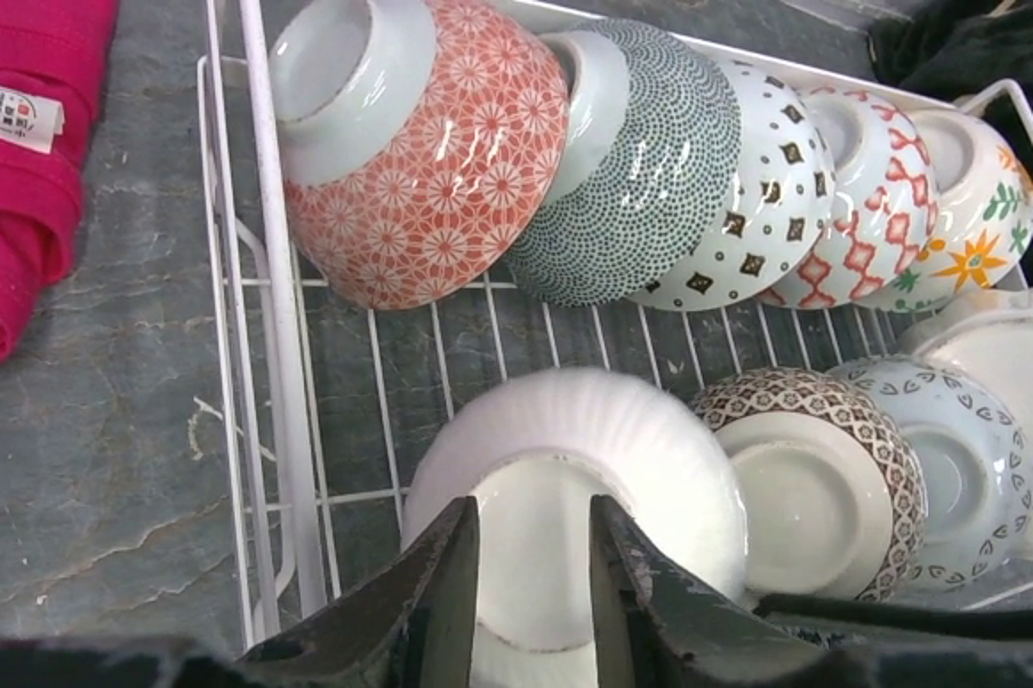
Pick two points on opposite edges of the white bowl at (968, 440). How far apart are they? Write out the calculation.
True span ~ 9.5 cm
Opposite edges: (912, 360), (984, 573)
Apparent span = sqrt((984 - 912)**2 + (573 - 360)**2) = 225 px
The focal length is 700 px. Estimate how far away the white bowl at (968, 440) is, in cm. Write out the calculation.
Depth = focal length * true span / apparent span = 700 * 9.5 / 225 = 29.6 cm
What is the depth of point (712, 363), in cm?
40.0
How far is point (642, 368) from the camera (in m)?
0.377
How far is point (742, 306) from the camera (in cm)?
42.3
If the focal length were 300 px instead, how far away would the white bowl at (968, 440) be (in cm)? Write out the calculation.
Depth = focal length * true span / apparent span = 300 * 9.5 / 225 = 12.7 cm
